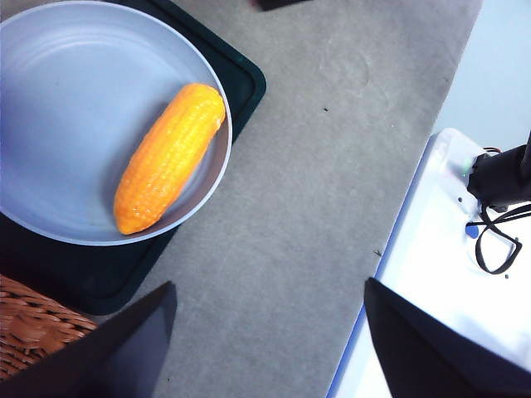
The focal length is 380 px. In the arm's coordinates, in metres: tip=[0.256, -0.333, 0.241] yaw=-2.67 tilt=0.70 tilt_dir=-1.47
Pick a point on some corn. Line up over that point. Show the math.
Corn: pixel (170, 157)
Where the gripper would land: (200, 302)
Error right in the picture ≈ -0.034 m
Error up in the picture ≈ 0.109 m
Picture right, in the arm's axes = (cos(yaw), sin(yaw)) = (cos(-2.67), sin(-2.67)) = (-0.891, -0.454)
Picture up, in the arm's axes = (-sin(yaw), cos(yaw)) = (0.454, -0.891)
Move = error right × picture right + error up × picture up = -0.034 × (-0.891, -0.454) + 0.109 × (0.454, -0.891) = (0.080, -0.082) m
Goal = tip + move = (0.256, -0.333) + (0.080, -0.082) = (0.336, -0.415) m
Distance to move = √(0.080² + (-0.082)²) = 0.115 m
Already lined up (within 0.02 m)? 0.115 ≥ 0.02, so no
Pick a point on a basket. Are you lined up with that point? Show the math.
Basket: pixel (33, 324)
Where the gripper would land: (200, 302)
Error right in the picture ≈ -0.111 m
Error up in the picture ≈ -0.014 m
Picture right, in the arm's axes = (cos(yaw), sin(yaw)) = (cos(-2.67), sin(-2.67)) = (-0.891, -0.454)
Picture up, in the arm's axes = (-sin(yaw), cos(yaw)) = (0.454, -0.891)
Move = error right × picture right + error up × picture up = -0.111 × (-0.891, -0.454) + (-0.014) × (0.454, -0.891) = (0.093, 0.063) m
Goal = tip + move = (0.256, -0.333) + (0.093, 0.063) = (0.349, -0.270) m
Distance to move = √(0.093² + 0.063²) = 0.112 m
Lined up (within 0.02 m)? 0.112 ≥ 0.02, so no
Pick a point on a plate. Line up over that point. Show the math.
Plate: pixel (67, 109)
Where the gripper would land: (200, 302)
Error right in the picture ≈ -0.118 m
Error up in the picture ≈ 0.156 m
Picture right, in the arm's axes = (cos(yaw), sin(yaw)) = (cos(-2.67), sin(-2.67)) = (-0.891, -0.454)
Picture up, in the arm's axes = (-sin(yaw), cos(yaw)) = (0.454, -0.891)
Move = error right × picture right + error up × picture up = -0.118 × (-0.891, -0.454) + 0.156 × (0.454, -0.891) = (0.176, -0.085) m
Goal = tip + move = (0.256, -0.333) + (0.176, -0.085) = (0.432, -0.418) m
Distance to move = √(0.176² + (-0.085)²) = 0.195 m
Already lined up (within 0.02 m)? 0.195 ≥ 0.02, so no
